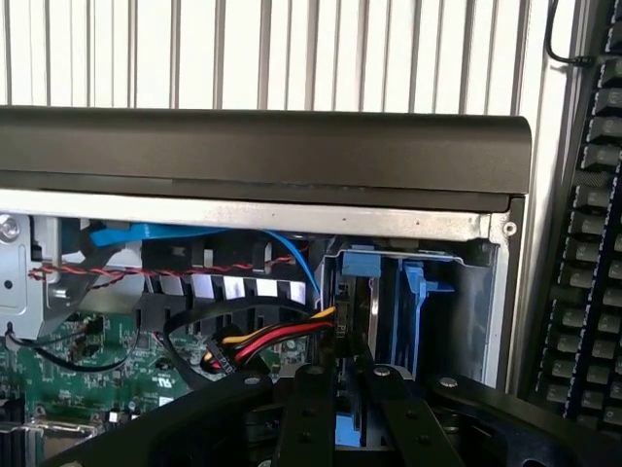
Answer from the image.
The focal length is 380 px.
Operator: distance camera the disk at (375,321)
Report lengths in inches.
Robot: 6.8
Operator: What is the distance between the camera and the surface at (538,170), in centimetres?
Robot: 30.3
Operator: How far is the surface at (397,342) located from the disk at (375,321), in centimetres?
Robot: 4.1
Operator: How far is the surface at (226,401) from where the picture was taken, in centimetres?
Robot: 8.9
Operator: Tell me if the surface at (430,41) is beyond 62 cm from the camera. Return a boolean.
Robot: False
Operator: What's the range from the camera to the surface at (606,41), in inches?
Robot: 10.4
